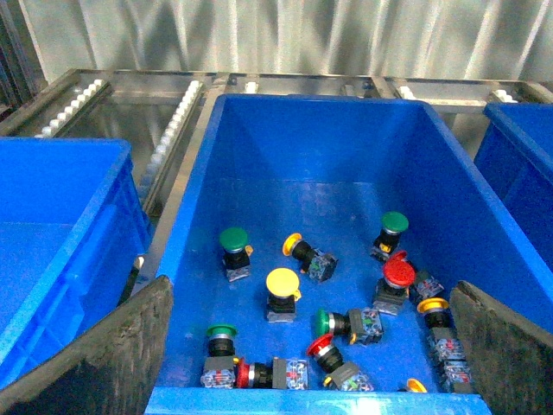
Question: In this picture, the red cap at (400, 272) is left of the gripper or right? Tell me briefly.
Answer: Pretty sure it's right.

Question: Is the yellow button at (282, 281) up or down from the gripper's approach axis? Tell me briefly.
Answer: Move the gripper down.

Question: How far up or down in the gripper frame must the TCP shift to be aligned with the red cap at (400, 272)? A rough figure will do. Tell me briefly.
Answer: Shift 212 mm down.

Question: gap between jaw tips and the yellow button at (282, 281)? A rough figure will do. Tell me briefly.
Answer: roughly 337 mm

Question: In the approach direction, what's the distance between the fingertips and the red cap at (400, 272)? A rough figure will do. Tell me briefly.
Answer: I'd say 258 mm.

